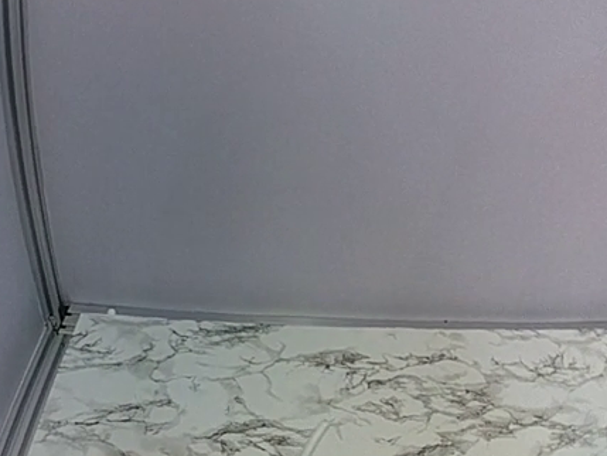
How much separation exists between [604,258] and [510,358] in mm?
268

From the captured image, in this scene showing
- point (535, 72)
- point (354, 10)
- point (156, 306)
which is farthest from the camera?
point (156, 306)

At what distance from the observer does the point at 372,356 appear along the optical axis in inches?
26.51

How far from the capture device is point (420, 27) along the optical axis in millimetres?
531

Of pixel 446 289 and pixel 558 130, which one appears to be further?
pixel 446 289

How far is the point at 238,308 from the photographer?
2.367 ft

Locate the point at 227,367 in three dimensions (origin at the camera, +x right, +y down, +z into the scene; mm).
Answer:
(-103, 187, 619)

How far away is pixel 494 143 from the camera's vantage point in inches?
24.27

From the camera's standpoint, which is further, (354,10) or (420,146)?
(420,146)

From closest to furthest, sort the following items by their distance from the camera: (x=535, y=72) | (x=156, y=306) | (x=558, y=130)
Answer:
(x=535, y=72)
(x=558, y=130)
(x=156, y=306)

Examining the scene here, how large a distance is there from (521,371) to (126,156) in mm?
655

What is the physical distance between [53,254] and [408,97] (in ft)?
1.792

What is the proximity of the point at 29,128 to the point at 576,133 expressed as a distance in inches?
29.65

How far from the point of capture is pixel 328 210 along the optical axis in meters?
0.649

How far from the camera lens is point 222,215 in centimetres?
63.9

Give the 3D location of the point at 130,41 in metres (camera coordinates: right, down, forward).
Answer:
(-0.199, -0.220, 0.507)

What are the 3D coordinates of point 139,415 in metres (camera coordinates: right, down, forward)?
(-0.201, 0.228, 0.529)

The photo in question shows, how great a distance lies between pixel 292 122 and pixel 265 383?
337 mm

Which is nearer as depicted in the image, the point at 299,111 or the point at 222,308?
the point at 299,111

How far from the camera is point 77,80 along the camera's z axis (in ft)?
1.707

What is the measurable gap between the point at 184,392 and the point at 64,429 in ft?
0.531

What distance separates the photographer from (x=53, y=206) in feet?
1.985

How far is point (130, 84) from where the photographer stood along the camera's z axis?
534mm
